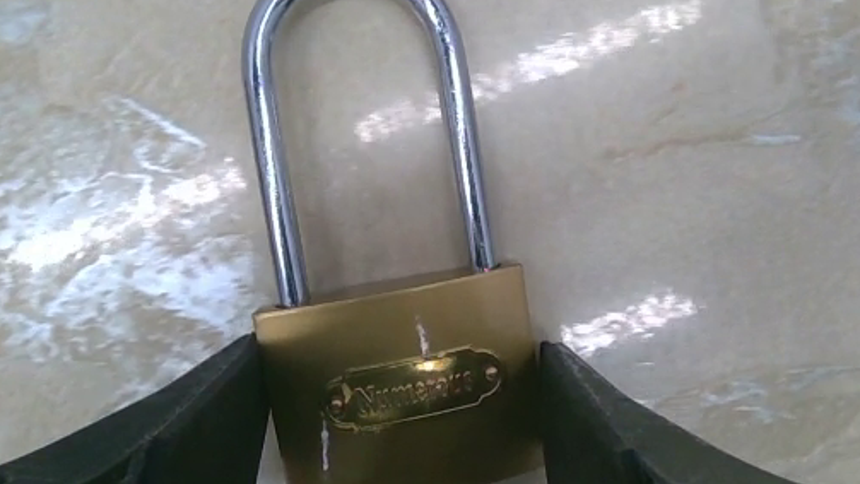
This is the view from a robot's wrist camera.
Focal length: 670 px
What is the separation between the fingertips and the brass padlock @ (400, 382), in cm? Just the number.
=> 1.1
